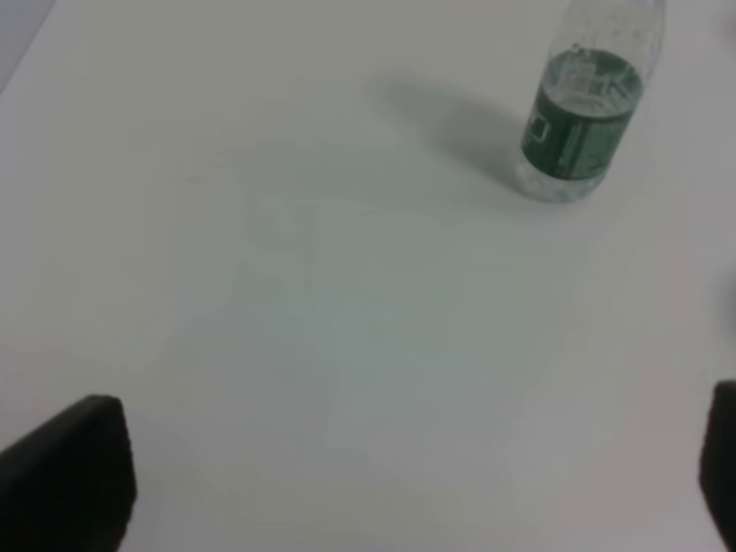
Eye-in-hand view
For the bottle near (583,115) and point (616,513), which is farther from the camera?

bottle near (583,115)

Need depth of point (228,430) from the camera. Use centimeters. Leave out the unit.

32.1

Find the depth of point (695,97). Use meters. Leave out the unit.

0.505

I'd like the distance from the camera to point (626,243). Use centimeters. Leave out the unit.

40.8

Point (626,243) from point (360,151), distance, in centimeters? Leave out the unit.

17.0

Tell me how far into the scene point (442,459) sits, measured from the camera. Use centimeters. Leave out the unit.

31.7

